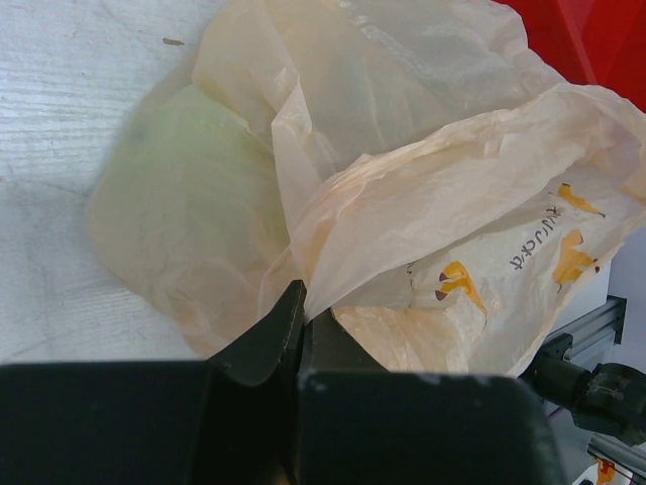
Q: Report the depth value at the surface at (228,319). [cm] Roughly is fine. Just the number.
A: 25
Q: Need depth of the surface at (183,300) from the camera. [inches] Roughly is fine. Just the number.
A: 10
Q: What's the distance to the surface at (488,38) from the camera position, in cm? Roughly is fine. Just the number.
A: 23
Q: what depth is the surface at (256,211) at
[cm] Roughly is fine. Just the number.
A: 25
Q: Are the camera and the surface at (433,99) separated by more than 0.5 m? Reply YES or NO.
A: NO
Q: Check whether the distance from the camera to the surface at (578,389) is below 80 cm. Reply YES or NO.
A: YES
